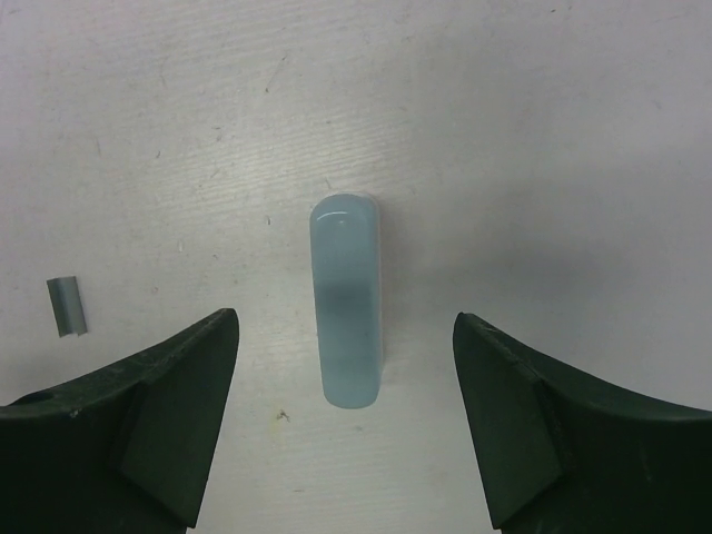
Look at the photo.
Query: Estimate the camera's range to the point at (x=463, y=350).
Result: approx. 5.4 in
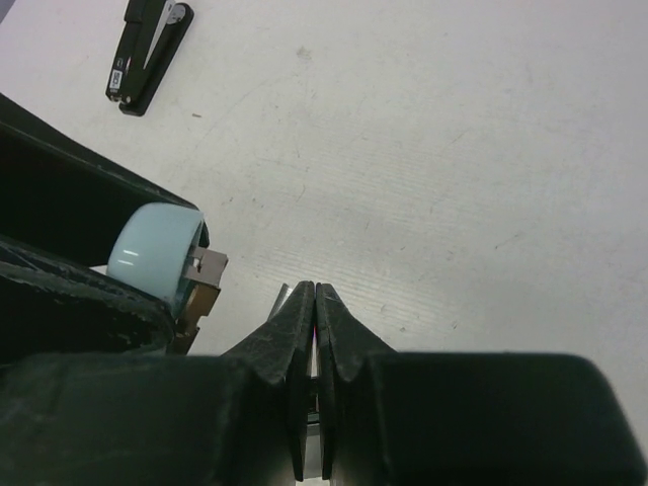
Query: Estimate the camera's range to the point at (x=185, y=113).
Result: approx. 16.7 in
